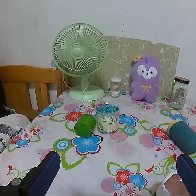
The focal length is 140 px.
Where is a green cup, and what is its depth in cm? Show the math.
Pixel: (84, 125)
Opposite edges: (79, 136), (92, 115)
Apparent span = sqrt((92 - 79)^2 + (136 - 115)^2) = 25 px
True span ≈ 6.9 cm
Depth = focal length * true span / apparent span = 140 * 6.9 / 25 = 38.6 cm
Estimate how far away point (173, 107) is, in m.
0.609
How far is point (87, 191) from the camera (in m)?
0.238
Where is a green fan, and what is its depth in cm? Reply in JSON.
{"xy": [79, 60], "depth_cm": 47.9}
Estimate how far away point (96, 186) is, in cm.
25.1
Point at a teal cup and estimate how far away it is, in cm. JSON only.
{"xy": [184, 137], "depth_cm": 34.9}
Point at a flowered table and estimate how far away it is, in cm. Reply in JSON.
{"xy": [93, 172], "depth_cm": 28.1}
